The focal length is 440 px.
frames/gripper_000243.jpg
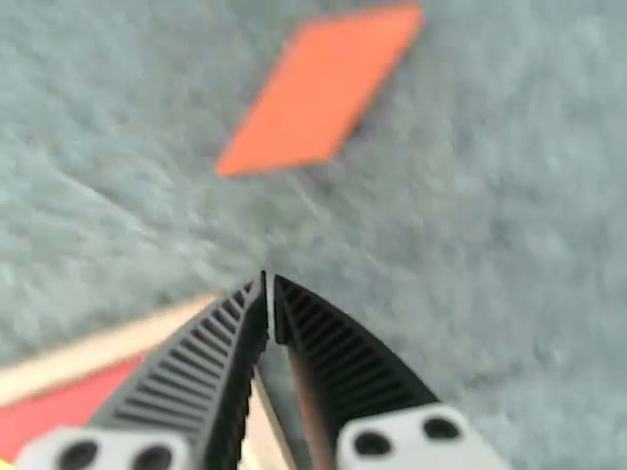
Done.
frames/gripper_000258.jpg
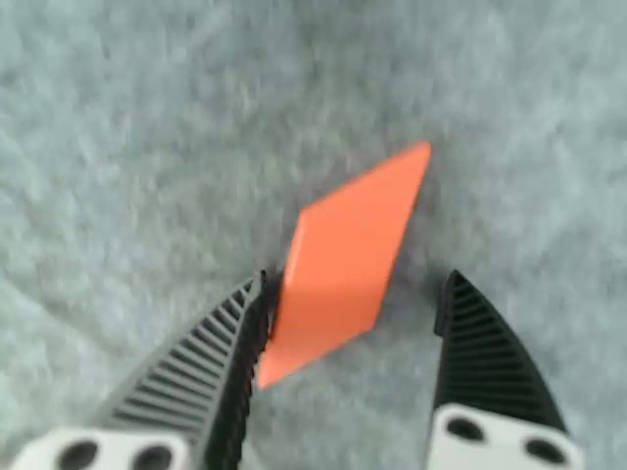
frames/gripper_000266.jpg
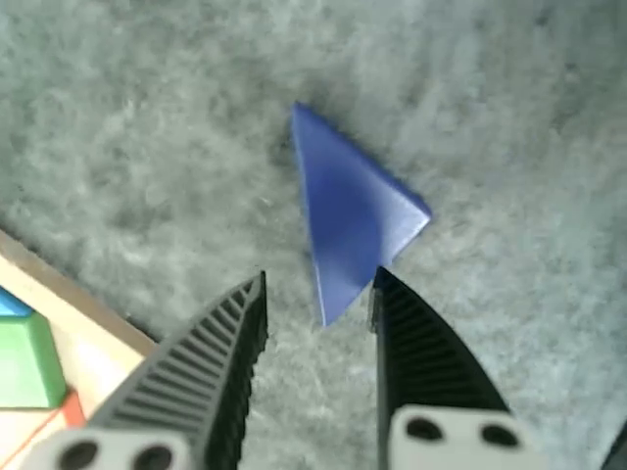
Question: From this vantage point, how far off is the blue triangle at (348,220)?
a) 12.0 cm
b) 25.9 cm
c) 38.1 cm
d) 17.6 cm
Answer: a

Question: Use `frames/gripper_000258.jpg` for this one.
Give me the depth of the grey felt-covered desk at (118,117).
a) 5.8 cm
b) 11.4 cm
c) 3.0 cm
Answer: b

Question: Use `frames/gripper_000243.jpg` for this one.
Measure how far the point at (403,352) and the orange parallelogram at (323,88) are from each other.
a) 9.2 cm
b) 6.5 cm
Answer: a

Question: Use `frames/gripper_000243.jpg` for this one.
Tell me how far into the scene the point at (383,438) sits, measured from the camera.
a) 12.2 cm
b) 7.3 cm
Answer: b

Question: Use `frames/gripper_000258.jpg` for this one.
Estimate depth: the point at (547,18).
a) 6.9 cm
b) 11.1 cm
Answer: b

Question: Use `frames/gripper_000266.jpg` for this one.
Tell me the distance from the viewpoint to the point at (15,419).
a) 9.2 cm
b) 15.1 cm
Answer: b

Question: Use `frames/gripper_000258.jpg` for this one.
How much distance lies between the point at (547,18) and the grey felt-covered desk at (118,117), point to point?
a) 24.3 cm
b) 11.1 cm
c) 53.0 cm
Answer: b

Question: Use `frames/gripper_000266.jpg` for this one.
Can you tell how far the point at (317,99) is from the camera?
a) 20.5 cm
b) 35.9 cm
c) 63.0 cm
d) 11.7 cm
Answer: d

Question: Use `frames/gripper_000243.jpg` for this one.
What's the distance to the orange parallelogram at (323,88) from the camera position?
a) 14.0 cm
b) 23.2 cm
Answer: a

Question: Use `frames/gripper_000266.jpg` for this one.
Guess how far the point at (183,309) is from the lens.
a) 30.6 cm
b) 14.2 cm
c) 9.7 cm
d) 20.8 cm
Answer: b

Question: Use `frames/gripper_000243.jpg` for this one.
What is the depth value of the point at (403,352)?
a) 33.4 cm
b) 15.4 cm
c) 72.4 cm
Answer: b

